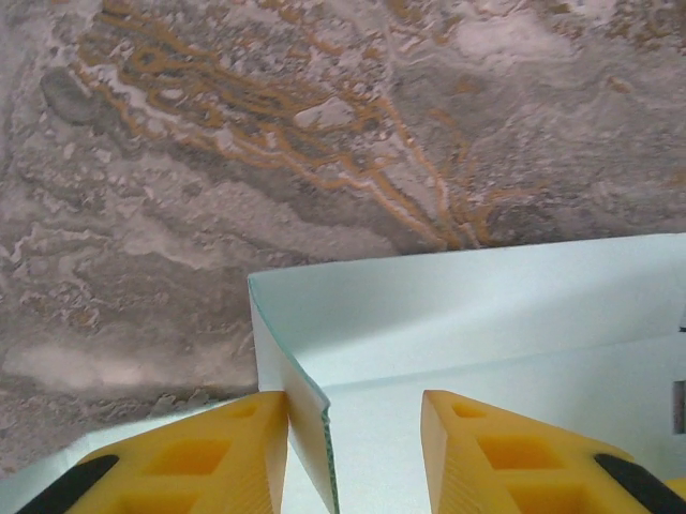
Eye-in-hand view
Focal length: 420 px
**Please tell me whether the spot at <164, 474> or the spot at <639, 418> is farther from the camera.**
The spot at <639, 418>

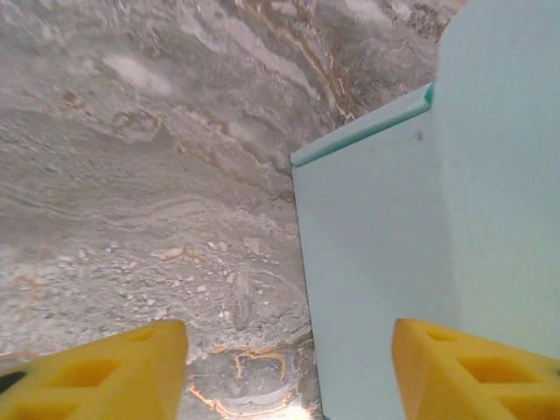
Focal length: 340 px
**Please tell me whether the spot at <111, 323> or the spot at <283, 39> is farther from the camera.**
The spot at <283, 39>

